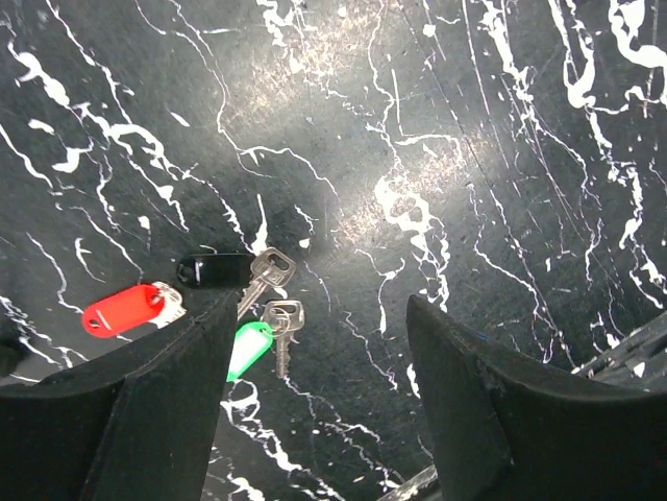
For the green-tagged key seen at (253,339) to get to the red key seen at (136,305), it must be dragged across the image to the left.
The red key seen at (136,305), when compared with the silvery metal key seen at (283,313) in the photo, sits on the left.
